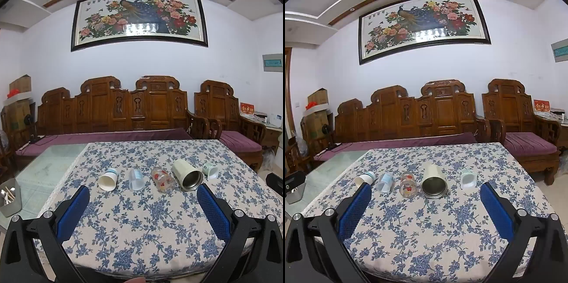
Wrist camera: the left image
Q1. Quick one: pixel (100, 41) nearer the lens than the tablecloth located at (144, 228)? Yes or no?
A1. no

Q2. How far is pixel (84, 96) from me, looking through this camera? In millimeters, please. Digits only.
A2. 1528

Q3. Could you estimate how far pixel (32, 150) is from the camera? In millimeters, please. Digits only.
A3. 1087

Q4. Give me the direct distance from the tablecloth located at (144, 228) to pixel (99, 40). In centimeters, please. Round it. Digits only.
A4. 192

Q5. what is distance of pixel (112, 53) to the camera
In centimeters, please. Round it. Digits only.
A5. 139

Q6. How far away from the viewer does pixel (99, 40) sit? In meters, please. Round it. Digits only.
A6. 1.30

